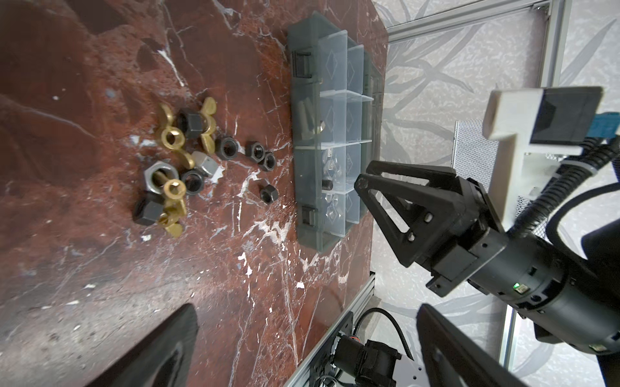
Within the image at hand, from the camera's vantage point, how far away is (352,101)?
1.236 ft

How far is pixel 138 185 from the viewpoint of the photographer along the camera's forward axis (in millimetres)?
168

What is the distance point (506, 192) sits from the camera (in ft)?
0.494

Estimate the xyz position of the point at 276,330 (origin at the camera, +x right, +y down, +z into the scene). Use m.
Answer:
(-0.047, 0.197, 0.332)

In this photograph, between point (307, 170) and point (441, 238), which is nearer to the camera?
point (441, 238)

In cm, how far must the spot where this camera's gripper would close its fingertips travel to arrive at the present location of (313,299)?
35.5

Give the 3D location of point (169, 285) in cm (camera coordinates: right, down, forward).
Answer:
(-12.4, 7.8, 19.5)

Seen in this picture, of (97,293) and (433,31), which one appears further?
(433,31)

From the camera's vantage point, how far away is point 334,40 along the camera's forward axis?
1.014 feet

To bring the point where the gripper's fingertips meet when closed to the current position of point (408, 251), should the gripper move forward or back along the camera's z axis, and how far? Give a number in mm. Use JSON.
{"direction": "forward", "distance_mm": 81}

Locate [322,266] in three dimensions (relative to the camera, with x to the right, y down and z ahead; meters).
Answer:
(0.030, 0.139, 0.439)

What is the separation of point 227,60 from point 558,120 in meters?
0.260

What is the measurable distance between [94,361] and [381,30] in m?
0.752

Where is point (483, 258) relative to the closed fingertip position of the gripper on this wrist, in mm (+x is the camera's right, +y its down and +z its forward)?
(116, -10, 48)

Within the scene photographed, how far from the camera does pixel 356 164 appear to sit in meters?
0.396

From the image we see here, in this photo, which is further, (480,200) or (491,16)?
(491,16)

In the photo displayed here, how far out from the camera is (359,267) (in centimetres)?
62.5

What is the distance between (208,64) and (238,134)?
0.066m

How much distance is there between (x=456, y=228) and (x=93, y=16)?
0.275 metres

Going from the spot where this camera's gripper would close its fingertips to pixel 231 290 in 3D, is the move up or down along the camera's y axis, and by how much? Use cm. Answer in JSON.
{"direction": "down", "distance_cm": 5.6}

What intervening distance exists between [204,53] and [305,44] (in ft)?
0.407

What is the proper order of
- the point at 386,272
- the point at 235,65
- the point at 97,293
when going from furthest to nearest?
1. the point at 386,272
2. the point at 235,65
3. the point at 97,293

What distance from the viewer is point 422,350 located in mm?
91

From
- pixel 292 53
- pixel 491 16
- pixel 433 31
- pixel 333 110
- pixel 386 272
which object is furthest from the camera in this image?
pixel 386 272

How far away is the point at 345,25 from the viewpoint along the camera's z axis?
0.413 metres

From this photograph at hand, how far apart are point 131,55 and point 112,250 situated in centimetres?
13.3

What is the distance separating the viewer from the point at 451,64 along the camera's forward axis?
604 millimetres
